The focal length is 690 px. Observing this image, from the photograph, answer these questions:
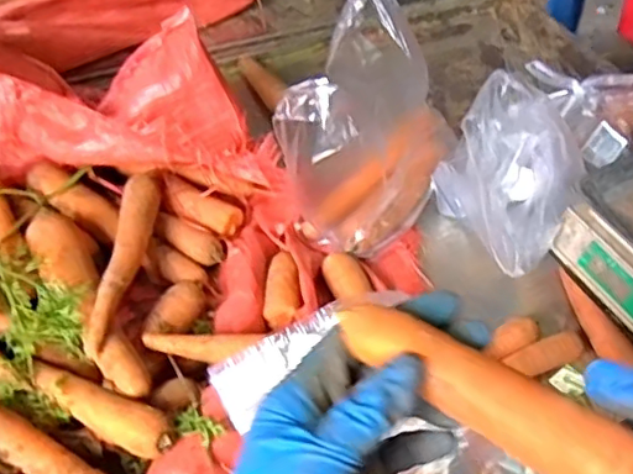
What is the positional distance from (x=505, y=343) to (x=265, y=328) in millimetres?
231

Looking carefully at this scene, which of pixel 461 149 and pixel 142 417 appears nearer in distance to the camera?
pixel 142 417

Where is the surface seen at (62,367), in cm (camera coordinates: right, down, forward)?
(-22.1, 11.6, 63.4)

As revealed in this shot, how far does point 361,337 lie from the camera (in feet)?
0.947

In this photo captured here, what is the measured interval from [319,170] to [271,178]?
0.070 meters

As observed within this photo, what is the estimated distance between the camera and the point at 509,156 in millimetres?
745

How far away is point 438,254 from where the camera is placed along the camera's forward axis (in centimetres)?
77.2

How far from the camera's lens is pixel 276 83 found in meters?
0.948

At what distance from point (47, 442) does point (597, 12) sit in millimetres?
2561

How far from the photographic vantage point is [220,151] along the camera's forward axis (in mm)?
763

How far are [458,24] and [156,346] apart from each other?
2.375ft

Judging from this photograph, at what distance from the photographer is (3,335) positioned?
63.4 cm

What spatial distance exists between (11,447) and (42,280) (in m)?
0.152

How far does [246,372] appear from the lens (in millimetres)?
573

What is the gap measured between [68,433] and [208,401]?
0.118 meters

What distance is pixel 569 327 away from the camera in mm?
678

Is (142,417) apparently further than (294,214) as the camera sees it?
No

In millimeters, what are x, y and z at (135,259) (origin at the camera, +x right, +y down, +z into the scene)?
(-170, 24, 687)

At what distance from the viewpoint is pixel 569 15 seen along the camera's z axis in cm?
218.7

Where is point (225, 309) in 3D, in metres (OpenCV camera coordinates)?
(-0.085, 0.071, 0.681)
